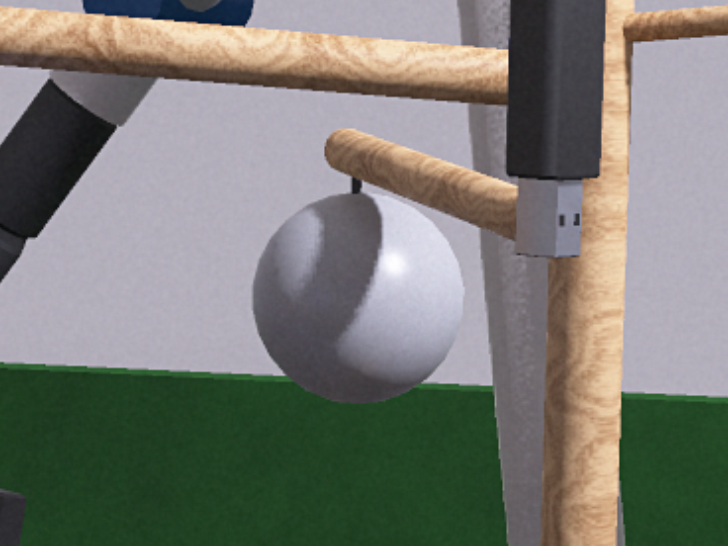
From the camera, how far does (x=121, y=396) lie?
1.141 meters

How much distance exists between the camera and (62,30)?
413 mm

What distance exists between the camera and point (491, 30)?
0.754 meters

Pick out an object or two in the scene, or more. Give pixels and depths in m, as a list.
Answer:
- plug (554, 95): 0.301 m
- ball (357, 297): 0.521 m

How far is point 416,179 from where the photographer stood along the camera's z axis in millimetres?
498

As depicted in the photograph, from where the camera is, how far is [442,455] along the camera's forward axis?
110.6cm
